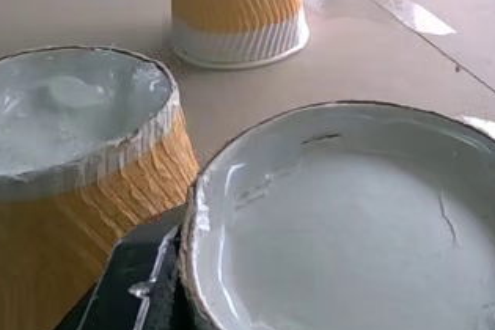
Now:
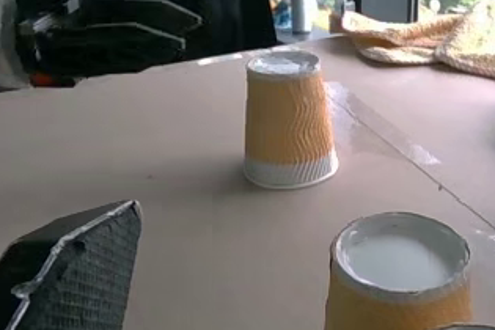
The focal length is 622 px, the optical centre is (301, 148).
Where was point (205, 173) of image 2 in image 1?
[115, 46]
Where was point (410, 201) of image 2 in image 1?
[416, 88]
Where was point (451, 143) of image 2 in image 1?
[468, 6]
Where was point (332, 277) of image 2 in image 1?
hidden
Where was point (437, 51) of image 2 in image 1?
out of view
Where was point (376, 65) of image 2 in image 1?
out of view
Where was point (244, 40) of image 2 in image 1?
out of view
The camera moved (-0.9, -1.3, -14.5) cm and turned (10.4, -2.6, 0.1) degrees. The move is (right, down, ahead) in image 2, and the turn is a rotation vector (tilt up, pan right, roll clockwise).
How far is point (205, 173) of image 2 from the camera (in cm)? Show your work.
In image 1: (115, 46)
Lens distortion: small
Without the rotation = (115, 46) rotated by (-10.4, 2.6, -0.1) degrees = (148, 161)
Parallax in x = 148 − 205 = -57 px
Pixels from centre = 148 − 301 = -153 px
Depth = (focal length × move right − pixels from centre × move ahead) / parallax = (622 × (-0.9) − (-153) × (-14.5)) / (-57) = (-559.8 − 2218.5) / (-57) = -2778.3 / (-57) = 48.7 cm
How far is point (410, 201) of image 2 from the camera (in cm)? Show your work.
In image 1: (416, 88)
Lens distortion: small
Without the rotation = (416, 88) rotated by (-10.4, 2.6, -0.1) degrees = (445, 201)
Parallax in x = 445 − 410 = 35 px
Pixels from centre = 445 − 301 = 144 px
Depth = (focal length × move right − pixels from centre × move ahead) / parallax = (622 × (-0.9) − 144 × (-14.5)) / 35 = (-559.8 − (-2088)) / 35 = 1528.2 / 35 = 43.7 cm
